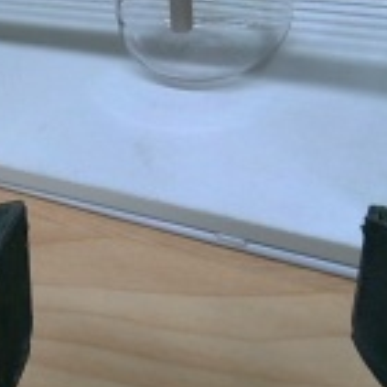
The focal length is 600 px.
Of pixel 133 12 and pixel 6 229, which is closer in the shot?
pixel 6 229

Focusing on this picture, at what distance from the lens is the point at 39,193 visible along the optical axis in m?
0.226

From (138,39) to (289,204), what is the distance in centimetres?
9.1

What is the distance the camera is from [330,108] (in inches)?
9.02

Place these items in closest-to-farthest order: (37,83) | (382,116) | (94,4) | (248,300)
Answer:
(248,300), (382,116), (37,83), (94,4)

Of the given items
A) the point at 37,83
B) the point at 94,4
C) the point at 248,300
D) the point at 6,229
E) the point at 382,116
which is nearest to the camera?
the point at 6,229

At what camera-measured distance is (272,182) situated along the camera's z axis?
0.668 ft

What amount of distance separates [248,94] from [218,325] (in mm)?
98

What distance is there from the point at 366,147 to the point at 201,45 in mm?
70

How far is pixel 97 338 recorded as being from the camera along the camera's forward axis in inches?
7.22

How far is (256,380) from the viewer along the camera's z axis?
169 millimetres

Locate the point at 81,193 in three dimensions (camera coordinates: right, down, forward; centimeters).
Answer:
(-4.1, 0.0, 21.5)

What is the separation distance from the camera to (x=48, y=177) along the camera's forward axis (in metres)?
0.217

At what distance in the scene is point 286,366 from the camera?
17.2 centimetres

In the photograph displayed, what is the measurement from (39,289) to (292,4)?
146mm

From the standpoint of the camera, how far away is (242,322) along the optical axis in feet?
0.603

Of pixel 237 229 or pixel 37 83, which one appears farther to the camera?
pixel 37 83

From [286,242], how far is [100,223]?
0.070 meters

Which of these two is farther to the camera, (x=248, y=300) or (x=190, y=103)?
(x=190, y=103)

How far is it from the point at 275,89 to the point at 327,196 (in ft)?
0.203

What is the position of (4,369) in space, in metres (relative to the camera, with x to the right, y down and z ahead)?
(-0.027, 0.025, 0.082)

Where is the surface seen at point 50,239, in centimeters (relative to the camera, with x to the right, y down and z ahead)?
(-5.3, 1.7, 21.5)

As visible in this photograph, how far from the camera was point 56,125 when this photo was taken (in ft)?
0.781
